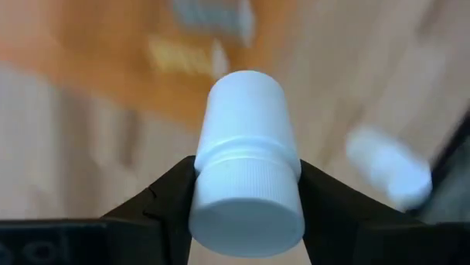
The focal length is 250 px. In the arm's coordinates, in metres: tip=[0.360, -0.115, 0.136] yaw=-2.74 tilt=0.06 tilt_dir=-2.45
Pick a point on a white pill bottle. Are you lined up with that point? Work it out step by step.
White pill bottle: at (245, 141)
Where the gripper would land: (247, 171)
Error right in the picture ~ -0.003 m
Error up in the picture ~ 0.022 m
Picture right, in the arm's axes = (cos(yaw), sin(yaw)) = (cos(-2.74), sin(-2.74)) = (-0.920, -0.391)
Picture up, in the arm's axes = (-sin(yaw), cos(yaw)) = (0.391, -0.920)
Move = error right * picture right + error up * picture up = -0.003 * (-0.920, -0.391) + 0.022 * (0.391, -0.920) = (0.011, -0.019) m
Goal = tip + move = (0.360, -0.115) + (0.011, -0.019) = (0.371, -0.134) m
Distance to move = sqrt(0.011**2 + (-0.019)**2) = 0.022 m
Lined up (within 0.02 m)? 0.022 >= 0.02, so no
